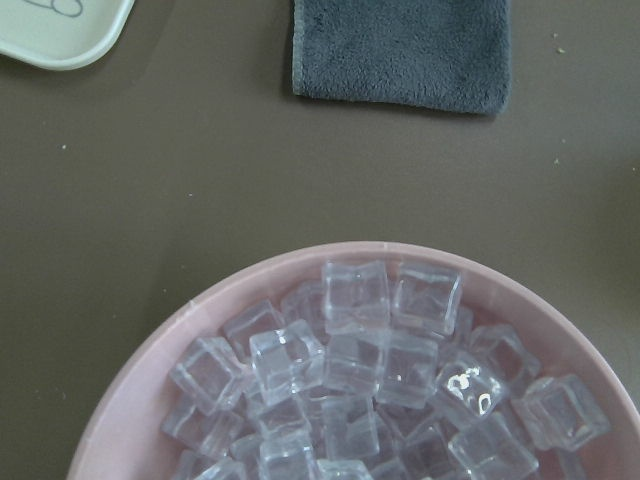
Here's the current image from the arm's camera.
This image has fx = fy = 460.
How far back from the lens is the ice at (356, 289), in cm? About 17 centimeters.
